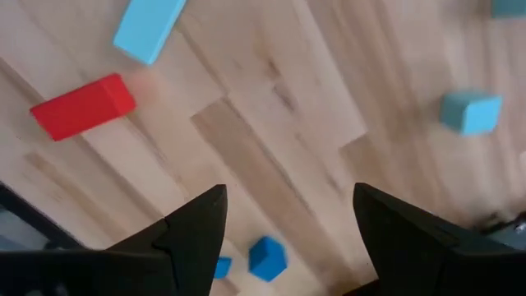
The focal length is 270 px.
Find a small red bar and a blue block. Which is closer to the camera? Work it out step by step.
Small red bar: pixel (99, 102), depth ≈ 19.3 cm
Blue block: pixel (267, 256), depth ≈ 28.2 cm
Comparison: 19.3 < 28.2
Answer: small red bar
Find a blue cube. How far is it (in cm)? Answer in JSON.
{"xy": [470, 112], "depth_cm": 22.2}
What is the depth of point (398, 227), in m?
0.075
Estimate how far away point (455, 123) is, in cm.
23.6
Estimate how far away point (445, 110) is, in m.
0.249
